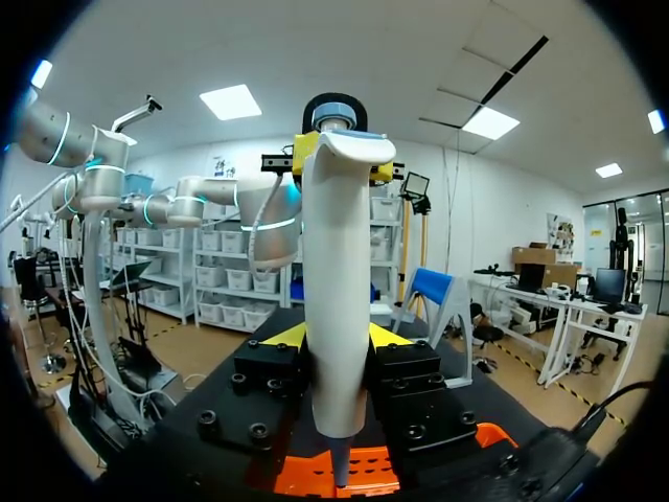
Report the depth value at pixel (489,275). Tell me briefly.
Maybe 2.11 meters.
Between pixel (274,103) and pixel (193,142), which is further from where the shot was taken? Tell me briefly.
pixel (193,142)
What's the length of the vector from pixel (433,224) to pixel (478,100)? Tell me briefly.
Around 1.70 meters.
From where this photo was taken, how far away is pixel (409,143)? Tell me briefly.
Around 2.79 meters.
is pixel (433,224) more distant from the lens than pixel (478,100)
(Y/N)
Y.
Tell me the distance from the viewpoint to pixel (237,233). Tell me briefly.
Close to 2.23 meters.
